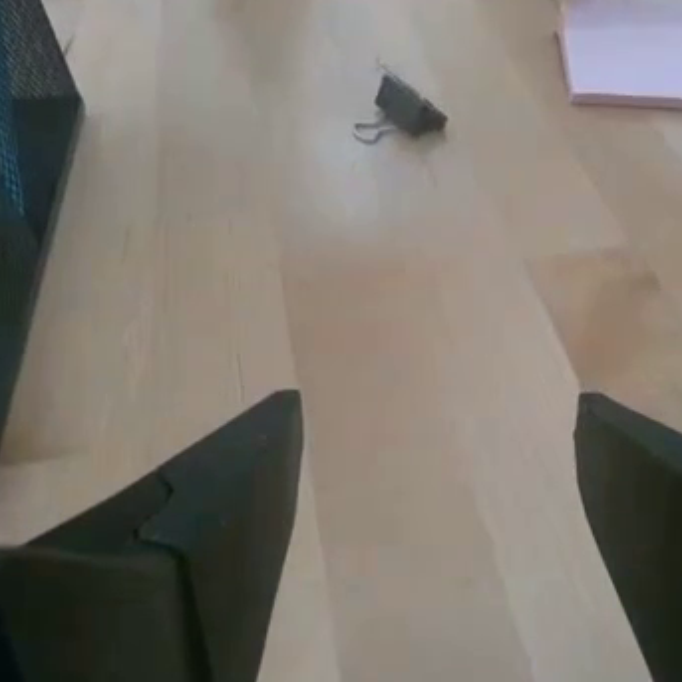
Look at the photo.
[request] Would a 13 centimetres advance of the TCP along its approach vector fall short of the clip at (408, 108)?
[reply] yep
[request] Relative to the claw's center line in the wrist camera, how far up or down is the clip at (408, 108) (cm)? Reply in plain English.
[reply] It's 4.8 centimetres up.
